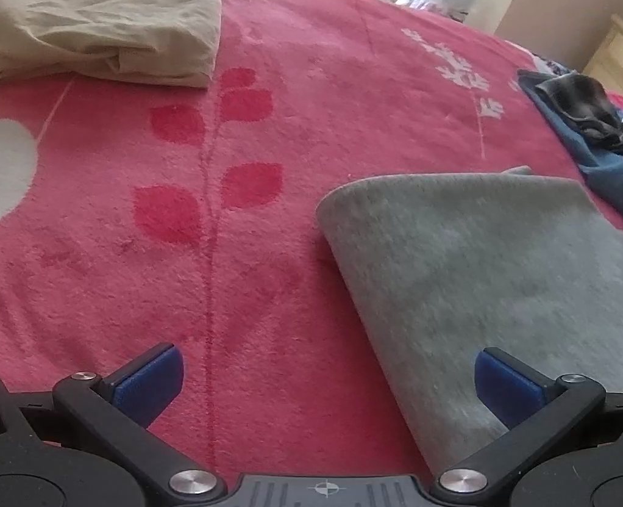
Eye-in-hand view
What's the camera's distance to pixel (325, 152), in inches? 13.9in.
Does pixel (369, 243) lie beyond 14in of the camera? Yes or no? No.
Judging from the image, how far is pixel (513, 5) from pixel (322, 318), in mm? 1661mm.
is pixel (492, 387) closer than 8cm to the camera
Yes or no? No.
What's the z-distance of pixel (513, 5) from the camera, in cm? 139.9cm.
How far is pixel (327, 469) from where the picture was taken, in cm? 20.7cm.
